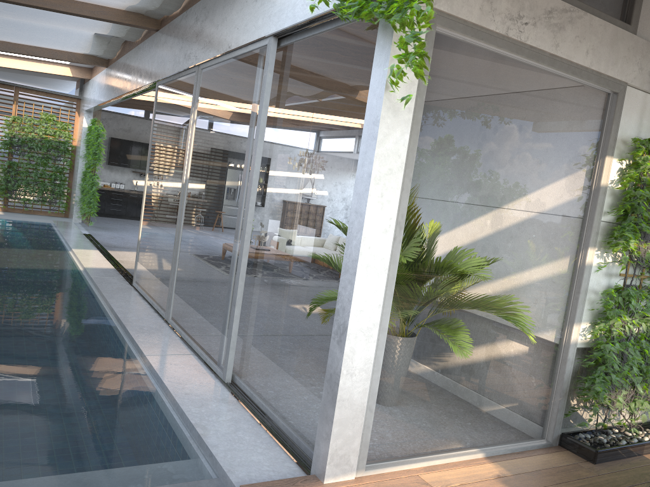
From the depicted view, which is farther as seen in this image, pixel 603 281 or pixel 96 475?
pixel 603 281

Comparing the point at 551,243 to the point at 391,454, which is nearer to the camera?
the point at 391,454

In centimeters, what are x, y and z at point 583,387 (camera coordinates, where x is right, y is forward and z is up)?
(191, 417, -106)

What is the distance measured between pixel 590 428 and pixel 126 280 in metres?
6.07

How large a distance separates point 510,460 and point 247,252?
2401 mm

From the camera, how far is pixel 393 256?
3.14 m

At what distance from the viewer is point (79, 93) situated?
14339 mm

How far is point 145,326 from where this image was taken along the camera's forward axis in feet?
19.0

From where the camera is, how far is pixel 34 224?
12.9 meters

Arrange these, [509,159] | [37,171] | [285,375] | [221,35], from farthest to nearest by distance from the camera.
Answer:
[37,171], [221,35], [285,375], [509,159]

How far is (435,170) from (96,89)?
10938 millimetres

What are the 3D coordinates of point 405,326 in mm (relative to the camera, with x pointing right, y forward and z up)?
(472, 3312, -491)

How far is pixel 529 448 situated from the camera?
3995mm

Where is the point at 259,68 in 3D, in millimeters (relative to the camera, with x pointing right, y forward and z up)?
(-511, 4422, 1379)

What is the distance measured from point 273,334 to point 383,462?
1.17 m

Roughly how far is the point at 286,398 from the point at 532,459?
1.74m

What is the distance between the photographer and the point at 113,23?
318 inches

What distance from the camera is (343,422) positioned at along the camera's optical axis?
312 centimetres

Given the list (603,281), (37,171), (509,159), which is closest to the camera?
(509,159)

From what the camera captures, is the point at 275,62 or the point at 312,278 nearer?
the point at 312,278

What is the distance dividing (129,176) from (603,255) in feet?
49.8

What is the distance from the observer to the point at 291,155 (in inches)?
158

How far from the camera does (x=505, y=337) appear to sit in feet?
12.3
